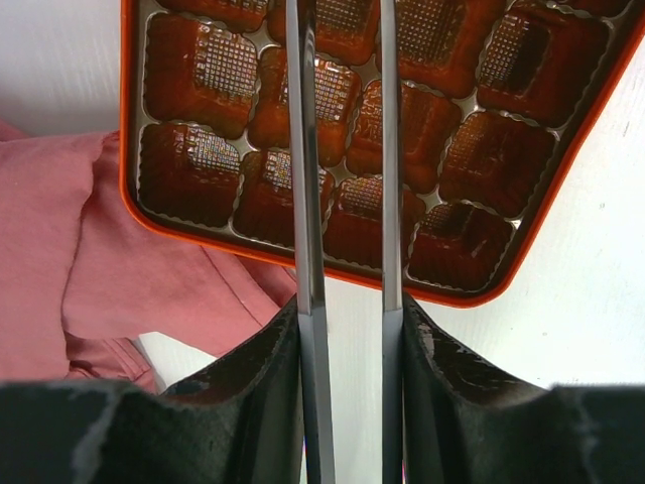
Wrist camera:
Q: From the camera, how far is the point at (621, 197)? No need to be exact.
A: 233 mm
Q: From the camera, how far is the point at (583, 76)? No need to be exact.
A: 161 mm
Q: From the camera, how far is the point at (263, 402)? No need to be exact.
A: 67 mm
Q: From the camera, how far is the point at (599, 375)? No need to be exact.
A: 296 mm
